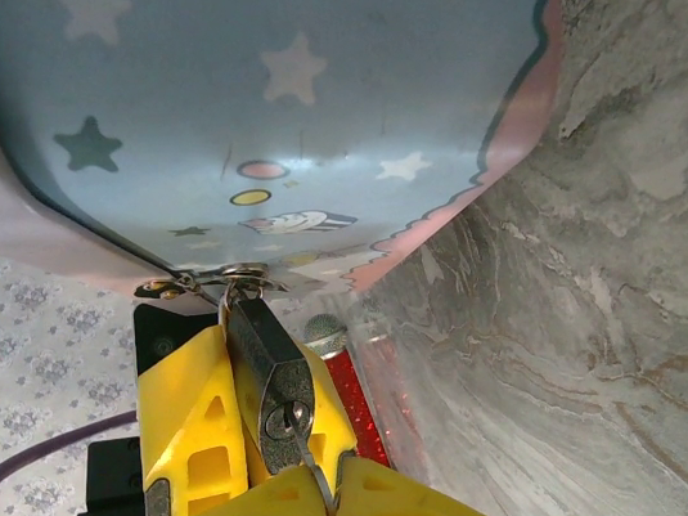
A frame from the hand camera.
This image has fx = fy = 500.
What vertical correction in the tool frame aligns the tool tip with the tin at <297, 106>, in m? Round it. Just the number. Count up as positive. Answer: +0.07
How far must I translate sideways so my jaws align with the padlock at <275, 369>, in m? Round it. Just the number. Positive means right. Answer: -0.01
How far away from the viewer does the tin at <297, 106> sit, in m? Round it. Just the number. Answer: 0.06
